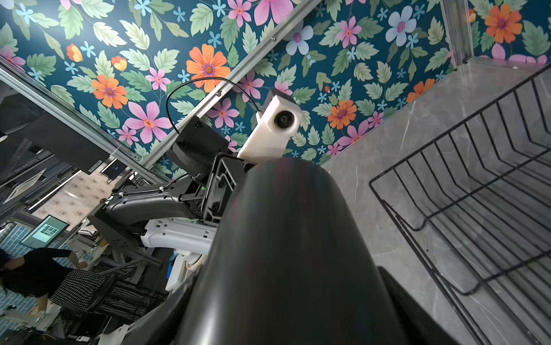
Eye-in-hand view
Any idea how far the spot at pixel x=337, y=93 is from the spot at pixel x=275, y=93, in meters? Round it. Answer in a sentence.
The estimated distance from the spot at pixel x=275, y=93 to the spot at pixel x=337, y=93 is 0.50 m.
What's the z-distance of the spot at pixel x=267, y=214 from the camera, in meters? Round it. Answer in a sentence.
The camera sees the spot at pixel x=267, y=214 at a depth of 0.07 m.
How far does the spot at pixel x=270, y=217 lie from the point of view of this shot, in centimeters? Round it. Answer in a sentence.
The camera is separated from the spot at pixel x=270, y=217 by 7 cm.
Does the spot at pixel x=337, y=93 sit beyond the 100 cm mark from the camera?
Nope.
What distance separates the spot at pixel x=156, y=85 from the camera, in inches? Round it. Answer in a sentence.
The spot at pixel x=156, y=85 appears at a camera distance of 22 in.
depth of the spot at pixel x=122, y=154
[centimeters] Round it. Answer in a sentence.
The camera is separated from the spot at pixel x=122, y=154 by 64 cm.
